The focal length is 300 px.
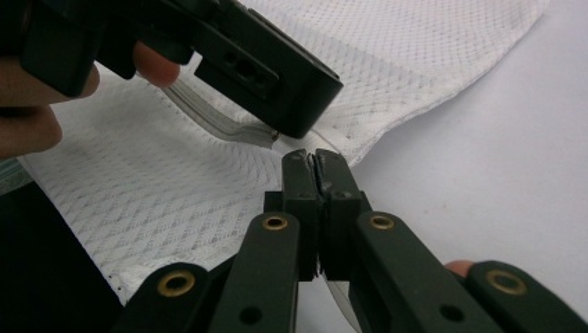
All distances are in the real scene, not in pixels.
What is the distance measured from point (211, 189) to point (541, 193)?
0.165 metres

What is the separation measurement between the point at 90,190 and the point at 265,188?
95 mm

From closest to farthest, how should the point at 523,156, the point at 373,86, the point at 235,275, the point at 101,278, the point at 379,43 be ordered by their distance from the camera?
the point at 235,275 → the point at 101,278 → the point at 523,156 → the point at 373,86 → the point at 379,43

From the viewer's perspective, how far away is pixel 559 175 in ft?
0.507

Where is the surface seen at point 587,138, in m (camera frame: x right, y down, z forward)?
(0.167, -0.016, 0.170)

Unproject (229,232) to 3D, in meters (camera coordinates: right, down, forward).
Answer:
(-0.027, 0.028, 0.128)

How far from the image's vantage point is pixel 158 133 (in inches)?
7.39

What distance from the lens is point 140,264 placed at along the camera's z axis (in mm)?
117

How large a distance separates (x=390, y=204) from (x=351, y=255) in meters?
0.076

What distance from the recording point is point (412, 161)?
0.533ft

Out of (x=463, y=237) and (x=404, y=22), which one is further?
(x=404, y=22)

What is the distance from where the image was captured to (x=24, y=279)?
0.133 meters

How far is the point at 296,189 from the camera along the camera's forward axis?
8.2 cm

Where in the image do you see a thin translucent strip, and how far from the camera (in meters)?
[229, 128], 0.170 meters

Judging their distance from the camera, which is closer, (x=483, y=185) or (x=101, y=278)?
(x=101, y=278)

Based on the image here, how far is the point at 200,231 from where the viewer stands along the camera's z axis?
13.0 centimetres

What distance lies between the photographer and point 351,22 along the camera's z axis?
0.266 metres

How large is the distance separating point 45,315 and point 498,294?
16.0cm
